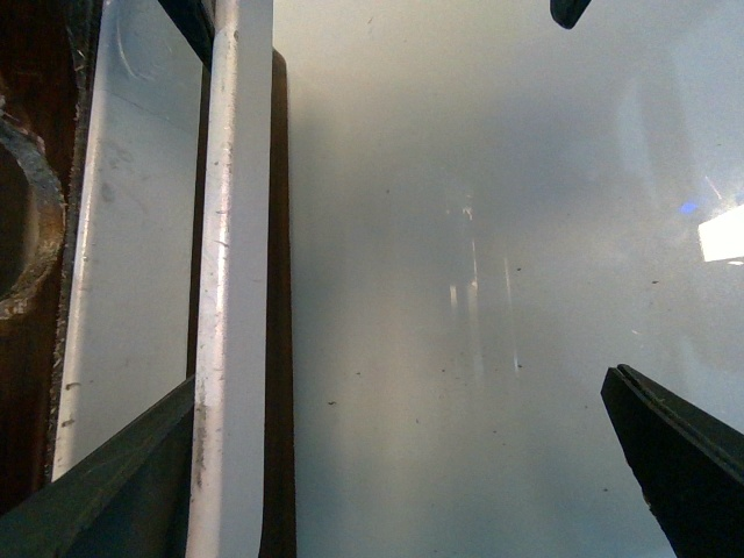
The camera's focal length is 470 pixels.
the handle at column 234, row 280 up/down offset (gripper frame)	3 centimeters up.
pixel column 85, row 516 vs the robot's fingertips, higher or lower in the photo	Lower.
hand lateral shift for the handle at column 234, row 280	3 centimeters left.
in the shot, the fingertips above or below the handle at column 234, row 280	Below.
